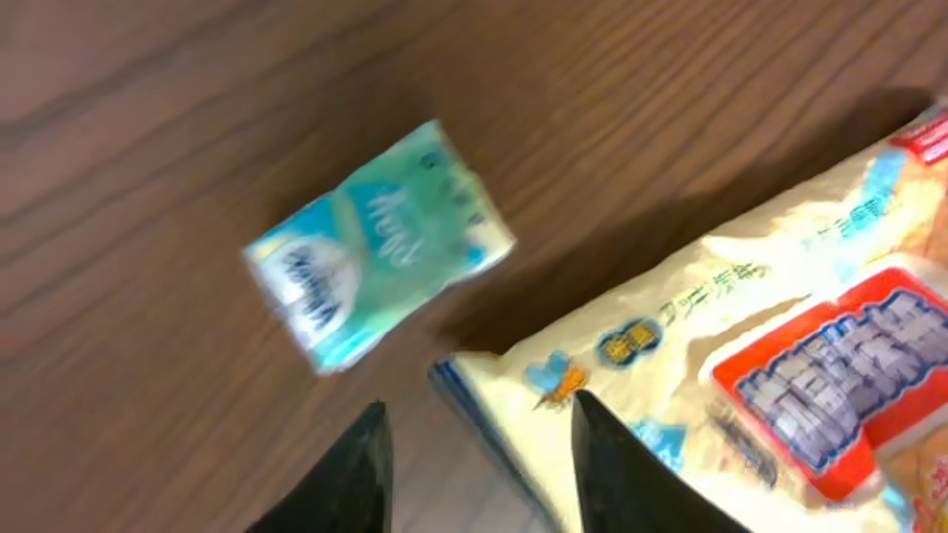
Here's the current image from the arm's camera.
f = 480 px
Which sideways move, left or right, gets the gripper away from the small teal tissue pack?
Right
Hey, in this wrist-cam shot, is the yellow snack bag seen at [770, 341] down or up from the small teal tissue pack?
Down
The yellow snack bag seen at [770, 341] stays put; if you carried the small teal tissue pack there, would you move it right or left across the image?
Right
